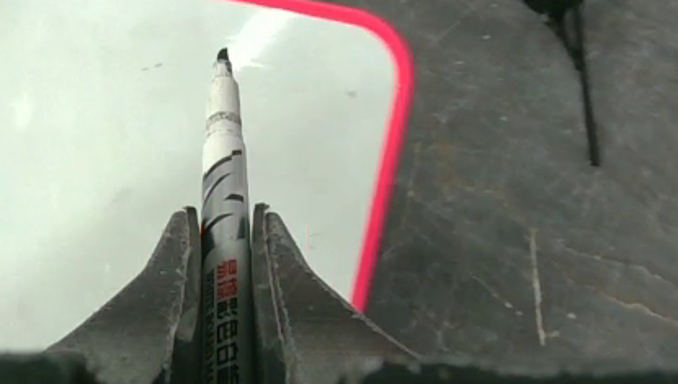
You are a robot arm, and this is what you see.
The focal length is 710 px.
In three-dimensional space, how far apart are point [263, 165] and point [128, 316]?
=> Roughly 21.0 cm.
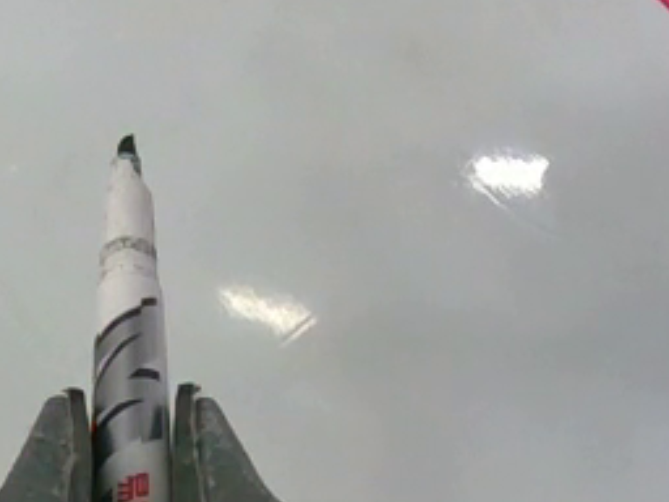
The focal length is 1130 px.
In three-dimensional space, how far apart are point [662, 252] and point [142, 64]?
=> Roughly 12.8 cm.
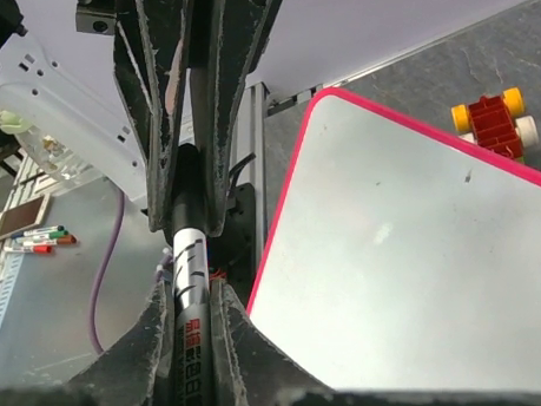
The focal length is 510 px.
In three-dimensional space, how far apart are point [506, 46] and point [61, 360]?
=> Roughly 66.7 cm.
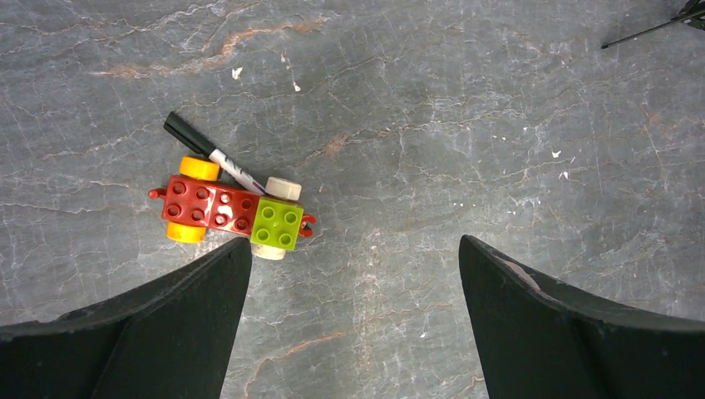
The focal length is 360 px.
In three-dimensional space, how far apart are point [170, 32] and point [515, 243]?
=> Roughly 35.9 cm.
